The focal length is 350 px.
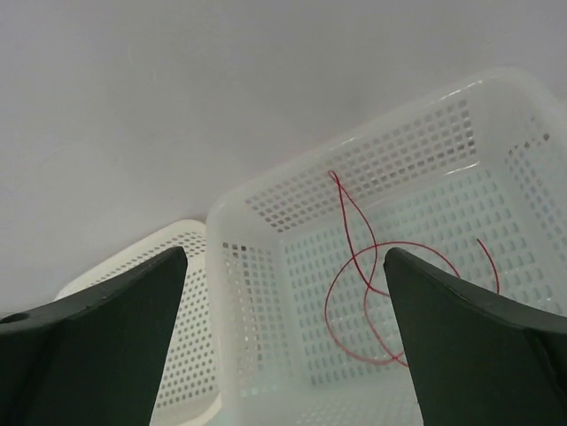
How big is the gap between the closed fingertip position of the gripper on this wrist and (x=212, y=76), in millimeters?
172

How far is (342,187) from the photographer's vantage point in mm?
394

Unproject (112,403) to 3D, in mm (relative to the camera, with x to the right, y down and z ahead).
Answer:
(-45, 48, 88)

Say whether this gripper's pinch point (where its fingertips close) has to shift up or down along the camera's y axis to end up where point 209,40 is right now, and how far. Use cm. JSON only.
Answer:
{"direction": "up", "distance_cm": 13.4}

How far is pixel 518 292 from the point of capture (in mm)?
317

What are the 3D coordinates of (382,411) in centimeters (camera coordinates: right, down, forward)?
(8.3, 17.0, 29.9)

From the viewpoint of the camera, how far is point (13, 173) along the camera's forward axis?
0.317m

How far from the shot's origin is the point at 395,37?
0.255 meters

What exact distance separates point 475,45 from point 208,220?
30.7 centimetres

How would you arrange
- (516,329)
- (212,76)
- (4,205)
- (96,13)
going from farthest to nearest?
(4,205), (212,76), (96,13), (516,329)

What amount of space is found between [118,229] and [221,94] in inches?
10.45

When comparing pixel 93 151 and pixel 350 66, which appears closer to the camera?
pixel 350 66

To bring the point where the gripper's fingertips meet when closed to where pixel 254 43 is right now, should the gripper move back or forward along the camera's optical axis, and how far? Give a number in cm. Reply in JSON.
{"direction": "forward", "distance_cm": 9.0}

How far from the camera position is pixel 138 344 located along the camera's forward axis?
10.3 centimetres

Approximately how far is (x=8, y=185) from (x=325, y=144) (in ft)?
1.026

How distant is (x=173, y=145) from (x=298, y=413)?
0.948ft

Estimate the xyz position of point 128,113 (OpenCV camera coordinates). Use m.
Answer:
(-0.128, -0.082, 0.276)

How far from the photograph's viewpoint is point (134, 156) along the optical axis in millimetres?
325

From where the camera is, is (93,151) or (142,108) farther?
(93,151)

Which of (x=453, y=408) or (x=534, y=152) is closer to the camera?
(x=453, y=408)

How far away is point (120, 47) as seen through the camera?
0.736 feet

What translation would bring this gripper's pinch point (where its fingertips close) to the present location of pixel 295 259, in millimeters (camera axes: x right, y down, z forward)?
(11, 40, 293)

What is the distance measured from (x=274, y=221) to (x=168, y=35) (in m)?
0.252

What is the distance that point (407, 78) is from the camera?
0.294 m

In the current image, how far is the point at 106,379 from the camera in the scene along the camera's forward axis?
8.5cm

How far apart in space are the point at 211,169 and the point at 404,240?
0.734 feet

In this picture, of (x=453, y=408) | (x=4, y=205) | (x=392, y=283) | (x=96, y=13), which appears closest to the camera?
(x=453, y=408)
